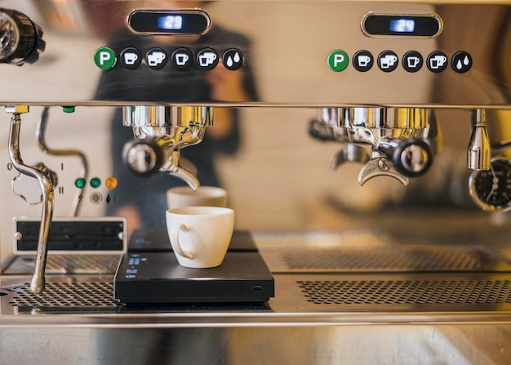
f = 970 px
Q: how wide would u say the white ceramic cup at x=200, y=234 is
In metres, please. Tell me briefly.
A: Roughly 0.062 m.
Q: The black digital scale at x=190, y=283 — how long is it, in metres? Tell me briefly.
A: around 0.150 m
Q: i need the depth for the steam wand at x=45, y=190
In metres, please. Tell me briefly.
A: 0.928 m from the camera.
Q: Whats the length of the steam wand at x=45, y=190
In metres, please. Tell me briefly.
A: It's about 0.177 m long.
